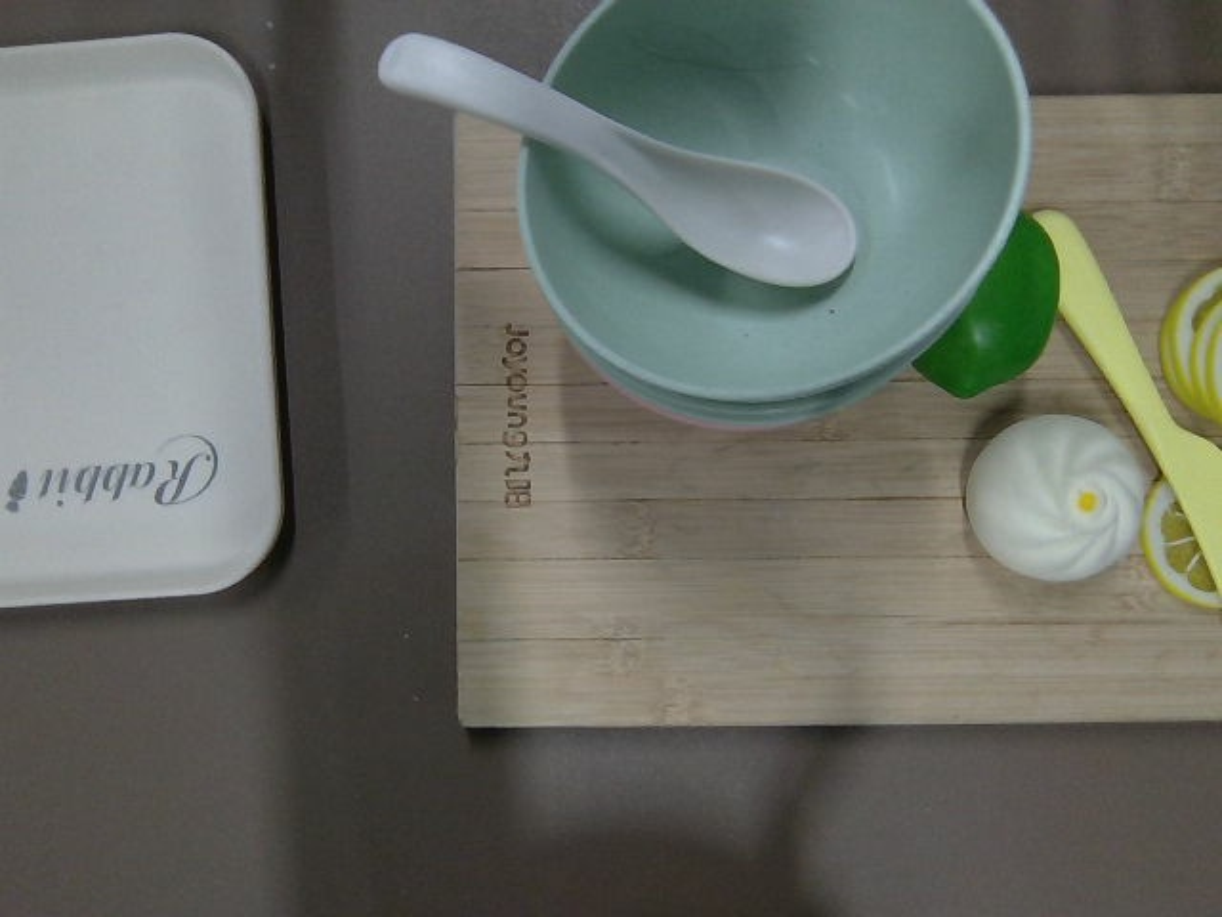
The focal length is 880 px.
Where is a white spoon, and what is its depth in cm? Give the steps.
Position in the image: (650, 182)
Edge pixels: (378, 76), (854, 256)
Span in pixels = sqrt((854 - 378)^2 + (256 - 76)^2) = 509 px
True span: about 15.2 cm
Distance from the camera = focal length * true span / span in pixels = 880 * 15.2 / 509 = 26.3 cm
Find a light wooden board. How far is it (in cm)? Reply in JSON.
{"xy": [764, 612], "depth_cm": 34.1}
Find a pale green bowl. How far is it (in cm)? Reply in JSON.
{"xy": [917, 287], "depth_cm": 25.3}
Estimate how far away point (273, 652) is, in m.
0.355
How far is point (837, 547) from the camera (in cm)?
34.1
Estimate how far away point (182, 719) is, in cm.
35.6
